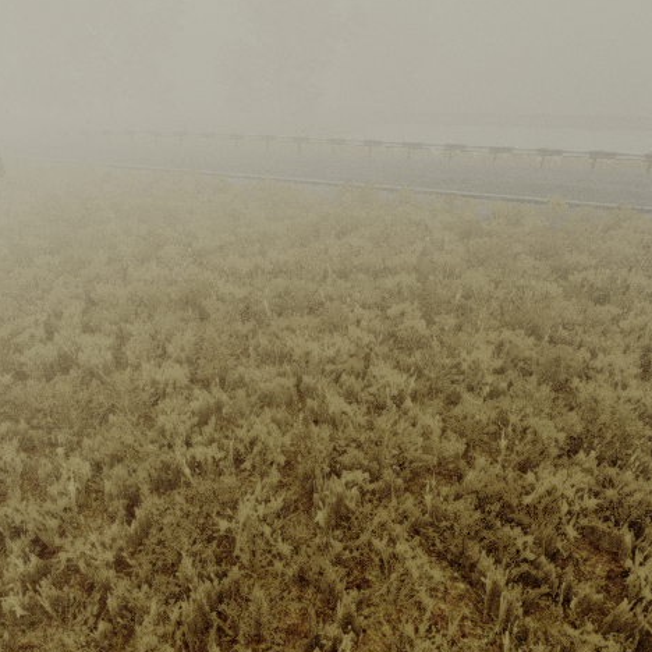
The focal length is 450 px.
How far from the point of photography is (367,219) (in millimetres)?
12333

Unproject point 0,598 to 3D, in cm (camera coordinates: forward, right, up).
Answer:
(308, -240, -201)

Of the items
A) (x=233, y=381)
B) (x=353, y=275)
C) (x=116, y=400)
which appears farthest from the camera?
(x=353, y=275)

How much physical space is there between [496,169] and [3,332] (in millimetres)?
19381

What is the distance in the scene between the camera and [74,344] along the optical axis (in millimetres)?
6263

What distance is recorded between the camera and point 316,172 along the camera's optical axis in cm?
1871

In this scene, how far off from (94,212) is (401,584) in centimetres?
1227

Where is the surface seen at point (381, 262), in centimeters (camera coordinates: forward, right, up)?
(897, 105, 126)

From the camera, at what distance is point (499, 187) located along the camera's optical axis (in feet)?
54.1

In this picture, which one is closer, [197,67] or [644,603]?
[644,603]

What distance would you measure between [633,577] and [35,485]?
533 centimetres

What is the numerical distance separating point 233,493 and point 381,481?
1.53 m

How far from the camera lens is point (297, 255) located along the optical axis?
8870 millimetres

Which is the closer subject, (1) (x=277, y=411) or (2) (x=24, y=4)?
(1) (x=277, y=411)

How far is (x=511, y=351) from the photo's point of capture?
648 centimetres

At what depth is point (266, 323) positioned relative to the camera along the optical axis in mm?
7490

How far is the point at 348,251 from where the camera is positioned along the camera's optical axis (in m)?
10.1

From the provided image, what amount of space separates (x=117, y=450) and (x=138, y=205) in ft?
35.7

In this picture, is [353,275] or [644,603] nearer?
[644,603]

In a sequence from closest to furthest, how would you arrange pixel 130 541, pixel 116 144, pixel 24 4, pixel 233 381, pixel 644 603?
1. pixel 644 603
2. pixel 130 541
3. pixel 233 381
4. pixel 116 144
5. pixel 24 4

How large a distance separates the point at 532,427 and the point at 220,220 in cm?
960

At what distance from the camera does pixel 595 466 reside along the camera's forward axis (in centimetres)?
462
